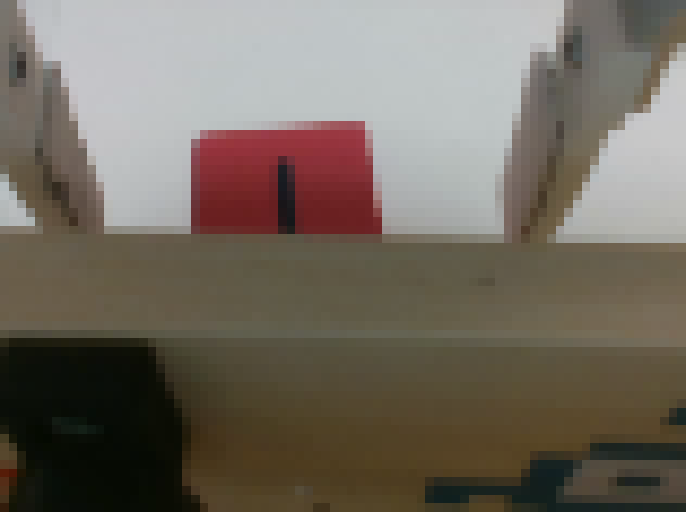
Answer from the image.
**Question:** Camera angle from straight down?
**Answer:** 30 deg

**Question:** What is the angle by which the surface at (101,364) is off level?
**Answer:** 2 deg

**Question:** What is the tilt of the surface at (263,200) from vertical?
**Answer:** 89 deg

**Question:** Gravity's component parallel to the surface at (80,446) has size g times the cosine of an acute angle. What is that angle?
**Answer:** 23 deg

